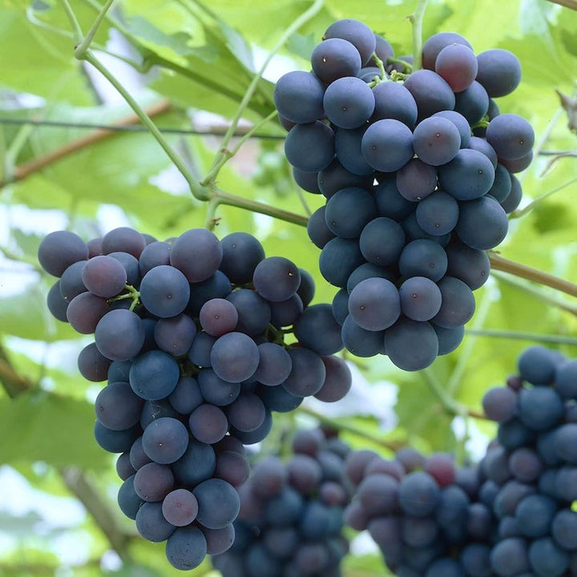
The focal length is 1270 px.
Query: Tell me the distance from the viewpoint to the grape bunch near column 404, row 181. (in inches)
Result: I'd say 19.8 inches.
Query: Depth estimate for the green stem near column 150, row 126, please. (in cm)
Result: Around 57.3 centimetres.
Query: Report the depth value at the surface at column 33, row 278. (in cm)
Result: I'd say 83.0 centimetres.
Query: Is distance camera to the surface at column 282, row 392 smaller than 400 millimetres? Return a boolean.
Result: False
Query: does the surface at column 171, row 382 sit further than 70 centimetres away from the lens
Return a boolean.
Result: False
